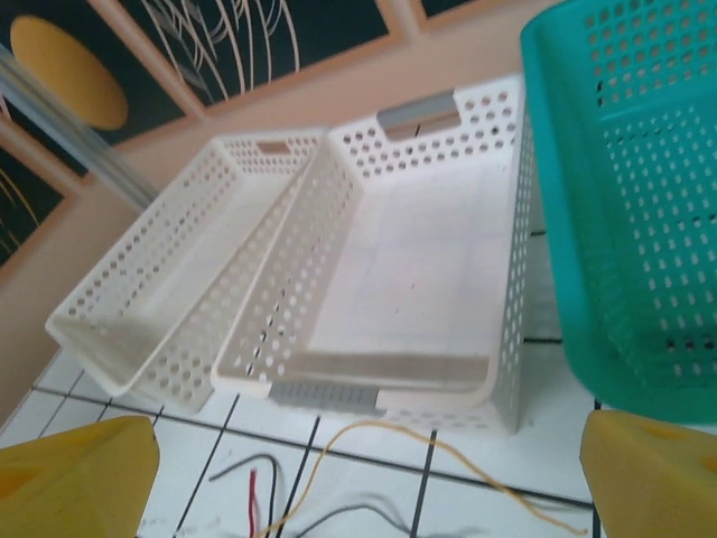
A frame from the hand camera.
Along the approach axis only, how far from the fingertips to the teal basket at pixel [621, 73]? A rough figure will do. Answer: 35 cm
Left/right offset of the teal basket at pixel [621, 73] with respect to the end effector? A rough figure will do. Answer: right by 22 cm
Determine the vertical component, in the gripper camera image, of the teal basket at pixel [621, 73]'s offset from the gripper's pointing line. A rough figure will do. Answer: up by 6 cm
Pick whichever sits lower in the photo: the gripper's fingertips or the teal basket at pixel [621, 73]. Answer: the gripper's fingertips
